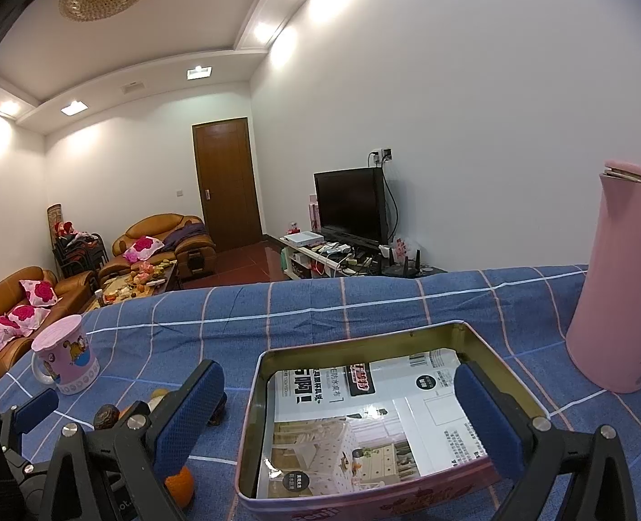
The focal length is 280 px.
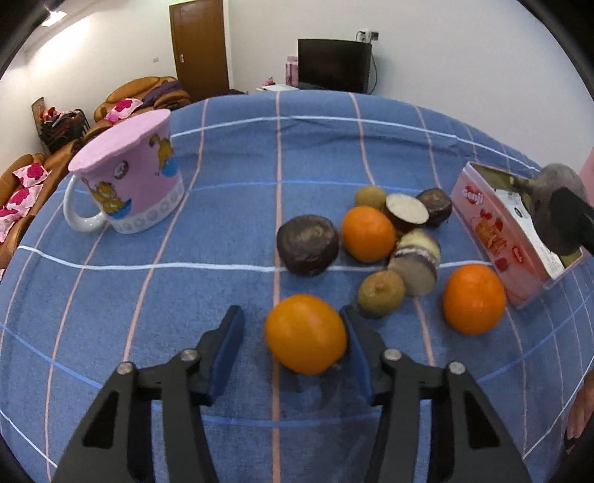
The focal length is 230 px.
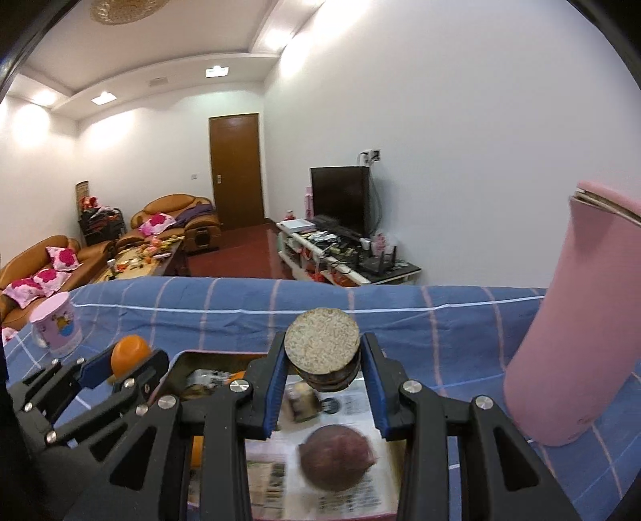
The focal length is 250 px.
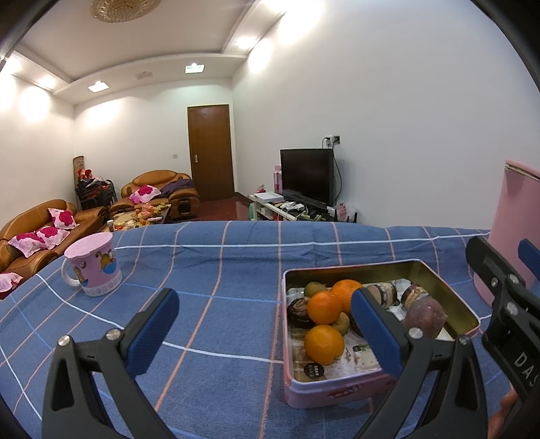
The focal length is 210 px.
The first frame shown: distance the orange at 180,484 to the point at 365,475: 5.2 in.
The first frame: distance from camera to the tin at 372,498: 4.0 in.
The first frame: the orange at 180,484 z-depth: 4.9 in.
